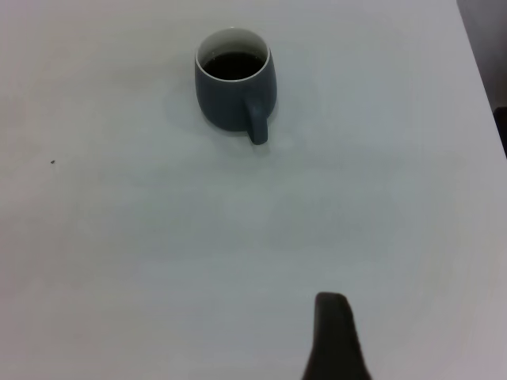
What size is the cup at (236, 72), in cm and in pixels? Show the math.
Real span: about 12.2 cm
Edge pixels: (236, 28), (236, 131)
Apparent span = 131 - 28 = 103 px
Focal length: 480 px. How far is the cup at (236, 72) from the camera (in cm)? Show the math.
Distance from the camera = focal length * real span / apparent span = 480 * 12.2 / 103 = 56.9 cm
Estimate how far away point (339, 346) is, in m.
0.097
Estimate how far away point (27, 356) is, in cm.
45.9
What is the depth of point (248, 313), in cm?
48.0
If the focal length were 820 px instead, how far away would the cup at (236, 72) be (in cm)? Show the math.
Distance from the camera = focal length * real span / apparent span = 820 * 12.2 / 103 = 97.1 cm
